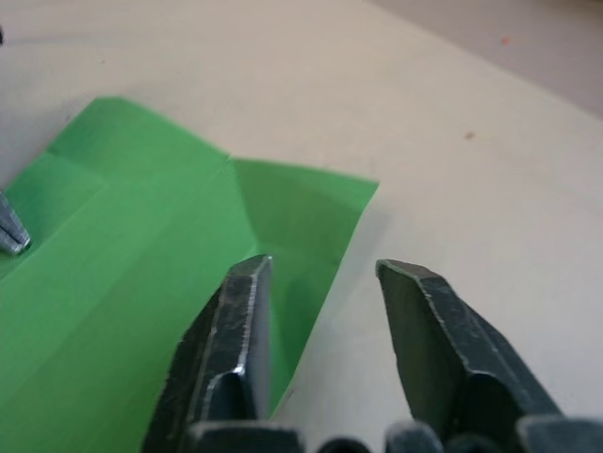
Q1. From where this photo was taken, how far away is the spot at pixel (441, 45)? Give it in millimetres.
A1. 206 millimetres

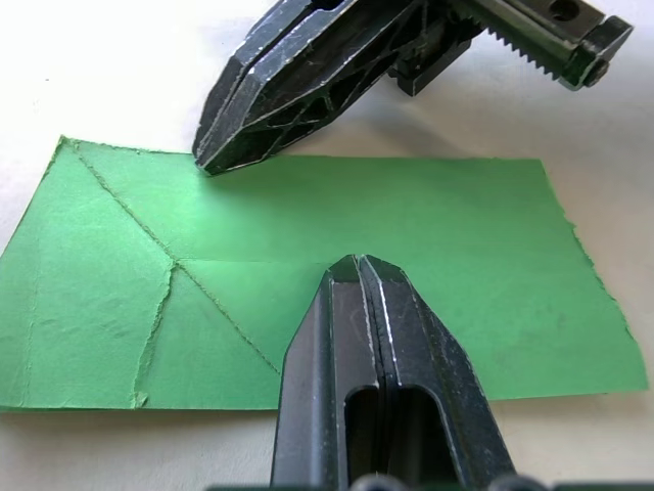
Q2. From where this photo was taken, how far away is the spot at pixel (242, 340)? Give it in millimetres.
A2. 89 millimetres

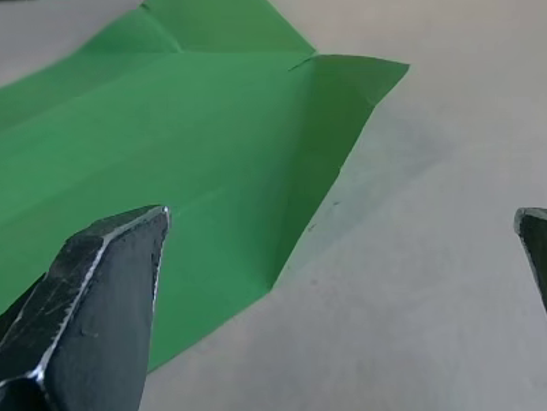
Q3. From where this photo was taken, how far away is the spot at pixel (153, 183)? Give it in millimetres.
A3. 176 millimetres

